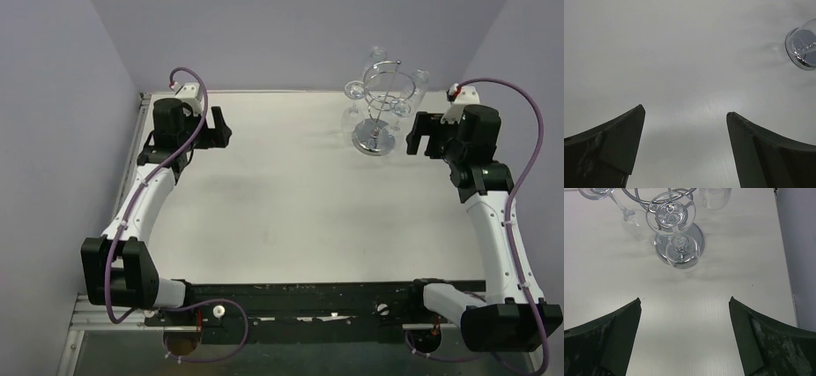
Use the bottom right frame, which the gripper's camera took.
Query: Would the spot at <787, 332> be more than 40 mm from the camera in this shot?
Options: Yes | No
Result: Yes
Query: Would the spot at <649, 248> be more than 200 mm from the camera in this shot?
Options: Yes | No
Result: Yes
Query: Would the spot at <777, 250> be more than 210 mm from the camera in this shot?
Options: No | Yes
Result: Yes
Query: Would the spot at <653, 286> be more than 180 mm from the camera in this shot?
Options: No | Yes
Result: Yes
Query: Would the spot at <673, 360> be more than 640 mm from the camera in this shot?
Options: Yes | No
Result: No
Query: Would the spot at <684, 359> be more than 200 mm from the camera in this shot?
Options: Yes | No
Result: Yes
